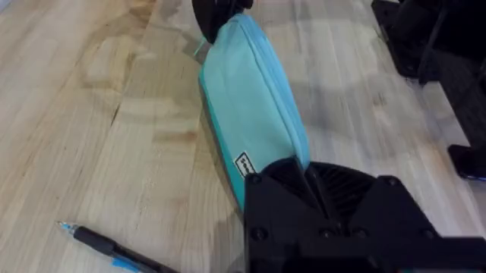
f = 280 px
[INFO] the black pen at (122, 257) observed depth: 23 centimetres
